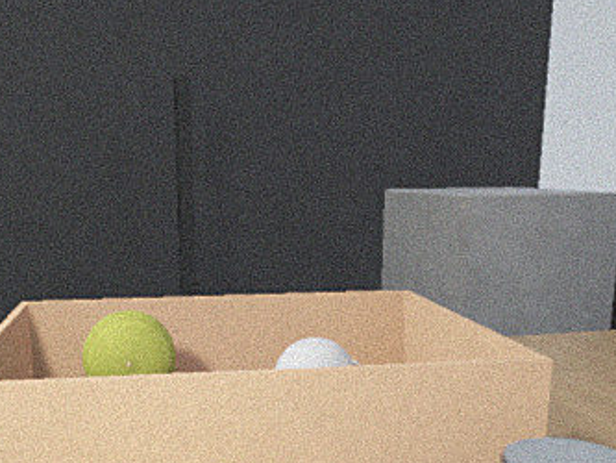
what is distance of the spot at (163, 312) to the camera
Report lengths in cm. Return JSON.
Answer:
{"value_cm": 75.1}
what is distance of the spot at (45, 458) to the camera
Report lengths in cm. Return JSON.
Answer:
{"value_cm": 45.1}
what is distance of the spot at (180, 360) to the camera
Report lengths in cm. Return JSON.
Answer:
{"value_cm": 75.9}
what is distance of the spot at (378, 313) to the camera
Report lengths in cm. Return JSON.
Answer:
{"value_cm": 79.8}
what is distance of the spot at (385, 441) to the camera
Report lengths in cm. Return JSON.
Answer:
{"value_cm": 49.7}
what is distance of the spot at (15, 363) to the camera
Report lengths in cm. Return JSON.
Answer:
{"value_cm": 64.1}
